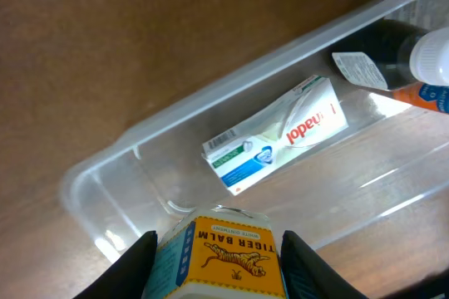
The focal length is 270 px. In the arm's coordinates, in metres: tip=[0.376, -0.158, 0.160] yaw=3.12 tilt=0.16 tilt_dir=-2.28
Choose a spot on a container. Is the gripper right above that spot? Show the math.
Container: pixel (387, 163)
Spot straight below the gripper: (204, 126)
Error right in the picture: about 0.198 m
Error up in the picture: about -0.044 m
Picture right, in the arm's axes = (cos(yaw), sin(yaw)) = (cos(3.12), sin(3.12)) = (-1.000, 0.022)
Picture up, in the arm's axes = (-sin(yaw), cos(yaw)) = (-0.022, -1.000)
Move = error right * picture right + error up * picture up = 0.198 * (-1.000, 0.022) + (-0.044) * (-0.022, -1.000) = (-0.197, 0.048) m
Target = tip + move = (0.376, -0.158) + (-0.197, 0.048) = (0.179, -0.110) m
Length of the move = sqrt((-0.197)^2 + 0.048^2) = 0.203 m
Lined up (within 0.02 m)? 0.203 >= 0.02, so no
